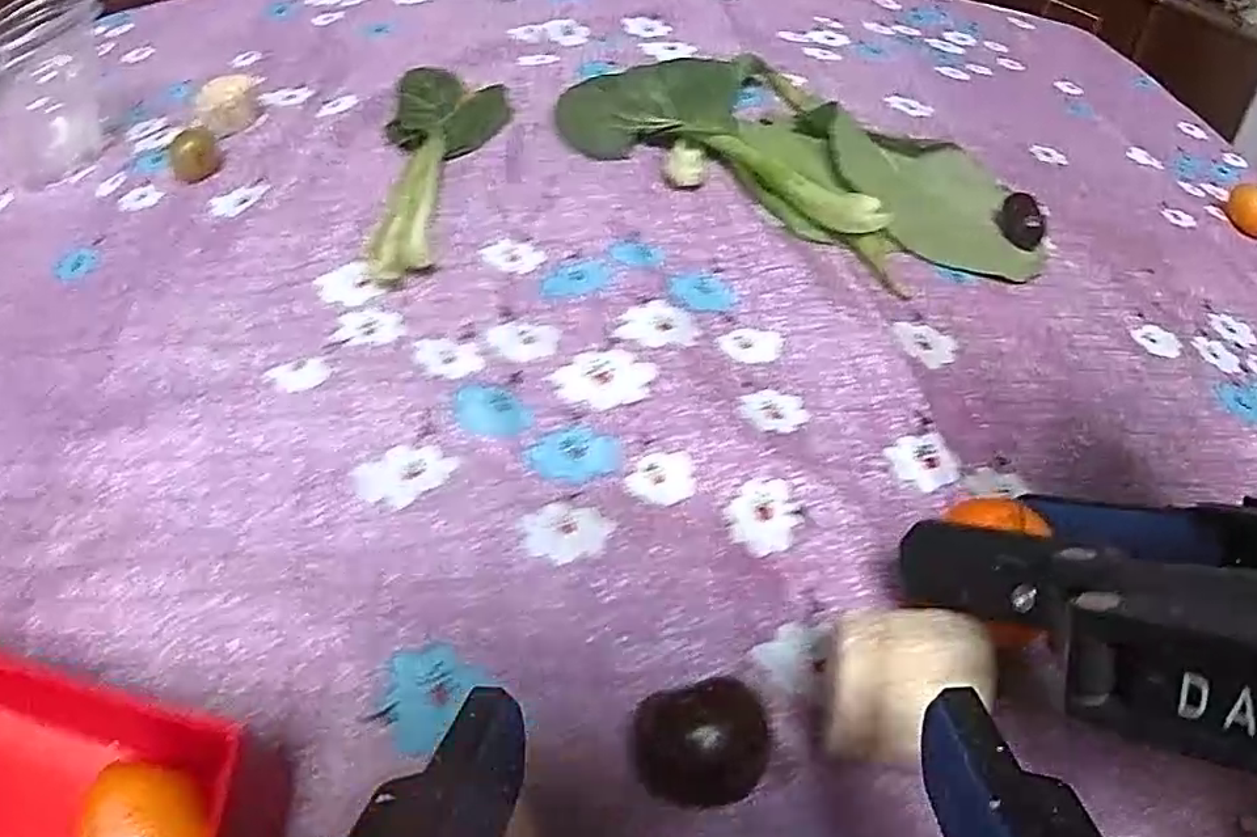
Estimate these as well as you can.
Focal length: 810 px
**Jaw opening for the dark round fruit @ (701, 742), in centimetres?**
2.7

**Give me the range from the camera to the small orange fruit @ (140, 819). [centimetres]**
10.1

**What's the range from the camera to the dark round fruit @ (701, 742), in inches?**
5.8

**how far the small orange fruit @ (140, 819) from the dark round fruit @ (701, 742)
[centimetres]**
10.5

